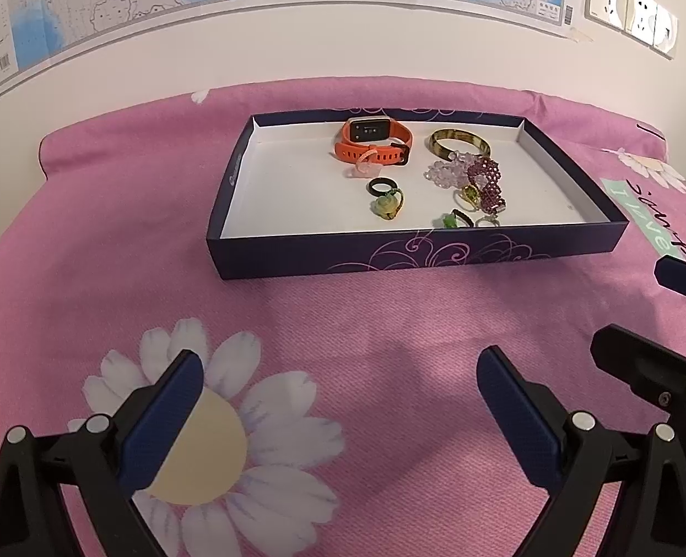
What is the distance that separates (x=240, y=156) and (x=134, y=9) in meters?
0.27

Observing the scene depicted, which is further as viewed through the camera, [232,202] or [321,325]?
[232,202]

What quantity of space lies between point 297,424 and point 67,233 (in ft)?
0.86

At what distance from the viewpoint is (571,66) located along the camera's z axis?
32.9 cm

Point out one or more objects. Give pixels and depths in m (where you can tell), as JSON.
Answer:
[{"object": "brown bangle", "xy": [458, 143]}, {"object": "orange watch", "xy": [373, 142]}, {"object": "dark blue box lid", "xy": [391, 261], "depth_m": 0.194}]

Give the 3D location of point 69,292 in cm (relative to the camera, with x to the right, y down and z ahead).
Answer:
(-19.4, 1.4, 18.3)

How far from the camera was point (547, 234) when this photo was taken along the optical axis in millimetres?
188

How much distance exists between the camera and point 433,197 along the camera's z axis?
0.816 feet

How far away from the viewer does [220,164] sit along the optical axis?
0.29 m

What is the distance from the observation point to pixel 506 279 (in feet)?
0.64

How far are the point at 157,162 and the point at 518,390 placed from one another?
37.1cm

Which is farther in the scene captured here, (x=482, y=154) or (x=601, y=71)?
(x=601, y=71)

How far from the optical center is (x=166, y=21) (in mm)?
265

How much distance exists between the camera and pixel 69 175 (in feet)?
1.01

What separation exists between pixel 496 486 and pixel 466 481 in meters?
0.01

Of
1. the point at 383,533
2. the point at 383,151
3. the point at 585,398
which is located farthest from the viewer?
the point at 383,151

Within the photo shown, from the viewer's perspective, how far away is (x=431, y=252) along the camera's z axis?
0.19 metres

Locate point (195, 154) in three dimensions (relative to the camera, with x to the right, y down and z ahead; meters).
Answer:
(-0.155, -0.128, 0.315)
